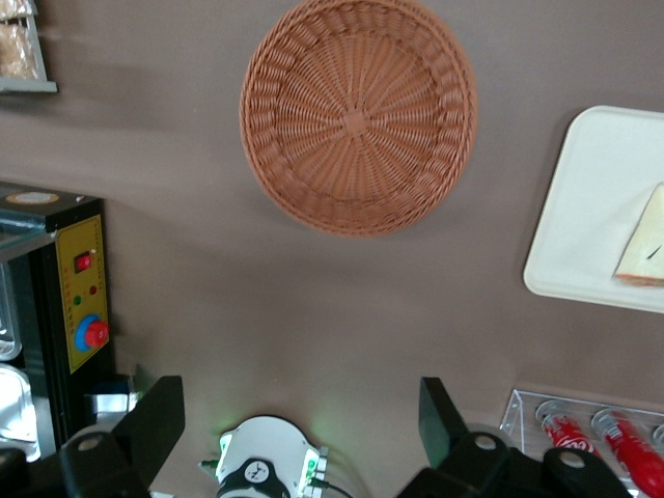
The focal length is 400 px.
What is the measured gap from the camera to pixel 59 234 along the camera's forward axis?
538 millimetres

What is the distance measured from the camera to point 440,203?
1.697ft

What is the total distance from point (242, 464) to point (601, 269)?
2.048ft

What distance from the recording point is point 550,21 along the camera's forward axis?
483 mm

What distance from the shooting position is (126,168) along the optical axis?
23.66 inches

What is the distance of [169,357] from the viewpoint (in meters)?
0.713

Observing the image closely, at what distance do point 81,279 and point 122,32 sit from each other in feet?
1.158

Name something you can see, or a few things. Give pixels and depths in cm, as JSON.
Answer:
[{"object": "black control box", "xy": [64, 280], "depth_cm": 56.2}]

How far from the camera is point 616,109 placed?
50.6 centimetres

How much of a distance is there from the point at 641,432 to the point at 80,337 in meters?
0.893

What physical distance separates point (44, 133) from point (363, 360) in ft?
1.983

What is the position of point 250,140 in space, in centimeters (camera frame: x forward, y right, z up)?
(51.7, -10.8, 14.7)

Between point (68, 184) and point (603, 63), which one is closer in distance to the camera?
point (603, 63)

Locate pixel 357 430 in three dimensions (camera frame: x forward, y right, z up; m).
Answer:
(0.727, 0.041, -0.318)

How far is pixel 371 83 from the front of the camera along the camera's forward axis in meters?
0.520

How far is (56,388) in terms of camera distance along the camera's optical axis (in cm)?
59.9

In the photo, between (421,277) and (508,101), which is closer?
(508,101)

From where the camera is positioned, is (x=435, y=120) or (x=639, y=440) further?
(x=639, y=440)
